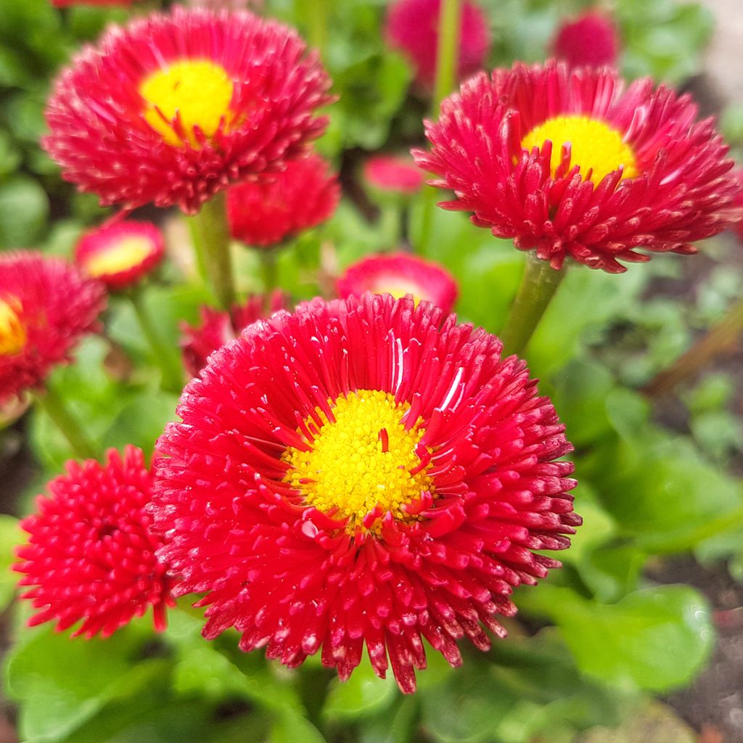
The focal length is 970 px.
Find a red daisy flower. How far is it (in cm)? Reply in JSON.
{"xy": [363, 485], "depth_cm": 10.6}
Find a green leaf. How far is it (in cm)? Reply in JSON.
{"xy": [630, 633], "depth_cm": 15.8}
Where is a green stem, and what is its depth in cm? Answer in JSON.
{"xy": [216, 247], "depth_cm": 14.4}
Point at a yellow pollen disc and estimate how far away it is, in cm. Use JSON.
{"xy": [361, 461], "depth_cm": 10.7}
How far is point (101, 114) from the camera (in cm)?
12.8
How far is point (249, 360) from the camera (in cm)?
10.7
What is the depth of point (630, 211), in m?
0.107
